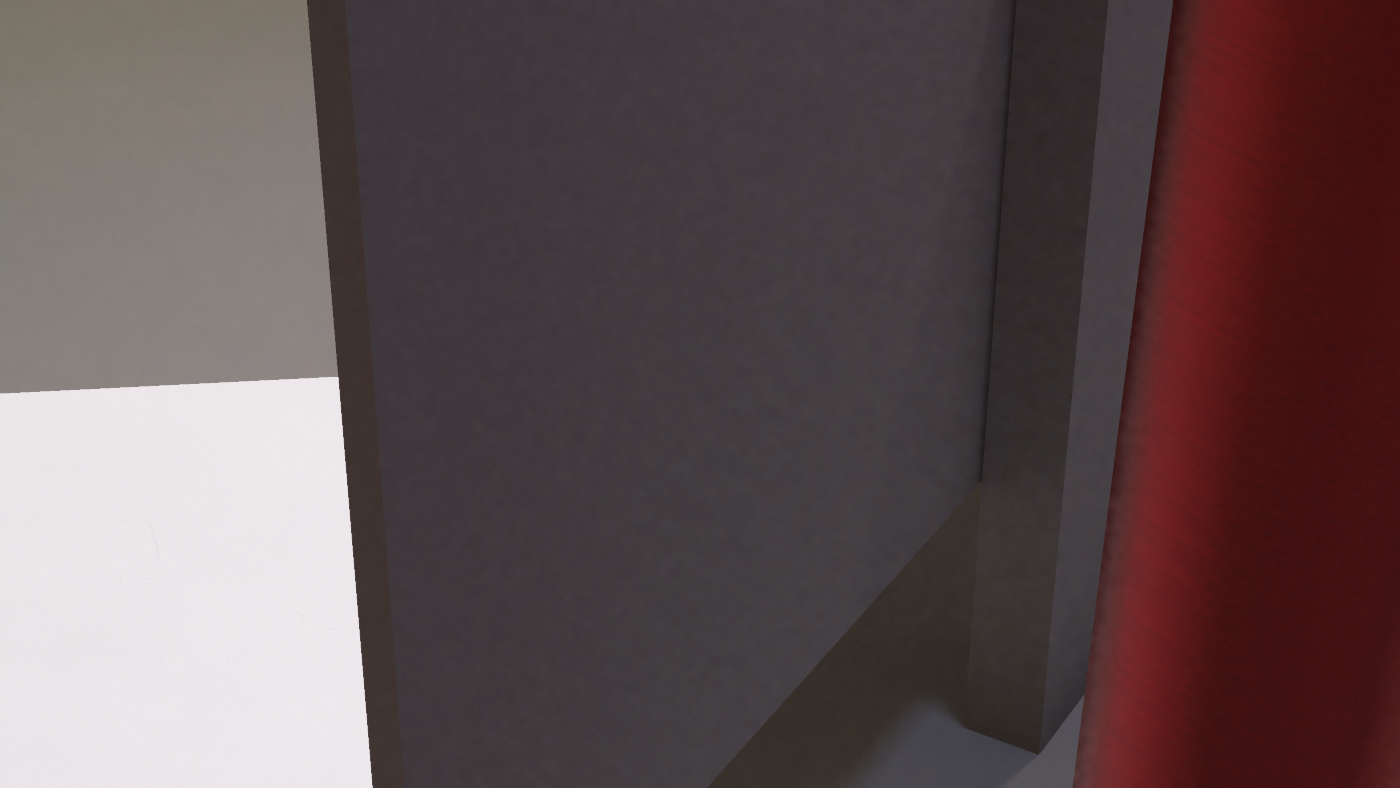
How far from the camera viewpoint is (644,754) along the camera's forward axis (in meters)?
0.621

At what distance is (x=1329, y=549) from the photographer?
29.7cm

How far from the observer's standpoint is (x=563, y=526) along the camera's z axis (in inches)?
21.81

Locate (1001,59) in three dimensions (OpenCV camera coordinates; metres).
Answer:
(0.078, -0.087, 0.694)

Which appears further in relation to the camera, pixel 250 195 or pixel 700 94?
pixel 250 195

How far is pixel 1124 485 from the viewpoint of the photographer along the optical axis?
1.030ft

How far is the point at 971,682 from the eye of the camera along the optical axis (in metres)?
0.807

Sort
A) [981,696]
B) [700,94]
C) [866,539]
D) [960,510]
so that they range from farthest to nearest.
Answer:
[960,510], [981,696], [866,539], [700,94]

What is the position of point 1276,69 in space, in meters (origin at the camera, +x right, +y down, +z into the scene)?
(0.058, -0.033, 0.269)

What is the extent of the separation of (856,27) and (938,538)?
32.2 centimetres

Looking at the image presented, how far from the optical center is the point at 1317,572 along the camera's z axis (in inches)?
11.74

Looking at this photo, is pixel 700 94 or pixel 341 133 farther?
pixel 700 94

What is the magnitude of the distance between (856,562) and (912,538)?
1.43 inches

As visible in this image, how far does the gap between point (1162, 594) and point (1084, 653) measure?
0.515 metres

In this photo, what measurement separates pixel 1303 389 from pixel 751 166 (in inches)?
12.06

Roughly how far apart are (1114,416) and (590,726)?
9.63 inches

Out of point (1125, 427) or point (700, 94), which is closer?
point (1125, 427)

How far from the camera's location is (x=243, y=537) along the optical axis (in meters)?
0.918

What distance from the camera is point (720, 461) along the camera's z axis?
61.2cm

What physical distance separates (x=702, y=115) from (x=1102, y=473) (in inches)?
10.52

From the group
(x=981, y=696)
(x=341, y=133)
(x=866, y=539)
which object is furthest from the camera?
(x=981, y=696)

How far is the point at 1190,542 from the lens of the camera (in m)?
0.304

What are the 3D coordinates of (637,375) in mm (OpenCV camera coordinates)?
(-13, -4, 564)
